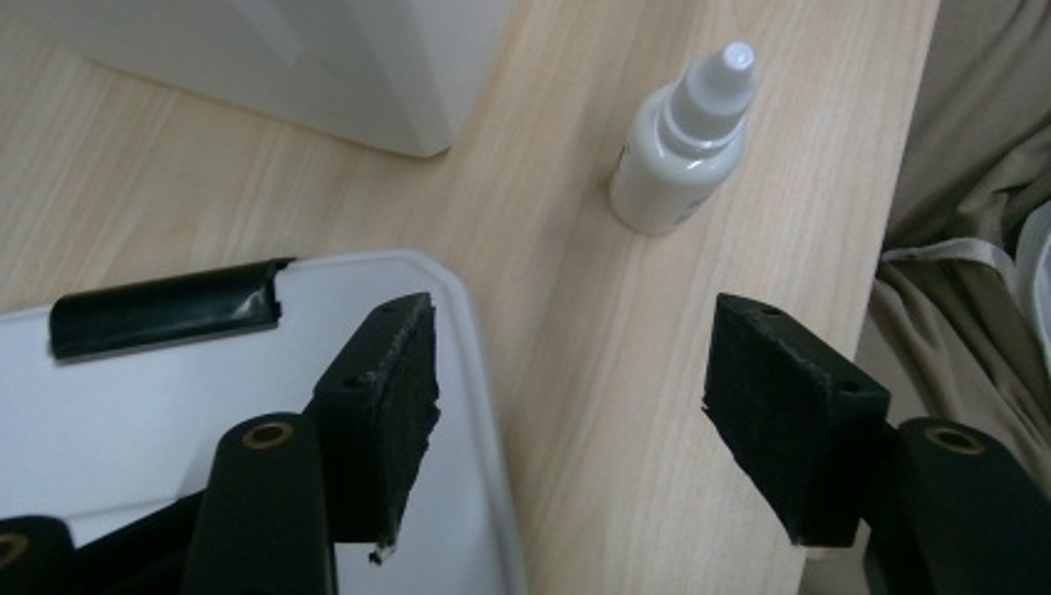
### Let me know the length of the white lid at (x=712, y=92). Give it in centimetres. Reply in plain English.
The maximum extent of the white lid at (x=712, y=92) is roughly 3 cm.

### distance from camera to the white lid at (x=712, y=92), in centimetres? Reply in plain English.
The white lid at (x=712, y=92) sits 12 cm from the camera.

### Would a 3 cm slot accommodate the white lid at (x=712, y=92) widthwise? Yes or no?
Yes.

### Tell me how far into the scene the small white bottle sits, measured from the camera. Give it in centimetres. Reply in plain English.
The small white bottle sits 13 cm from the camera.

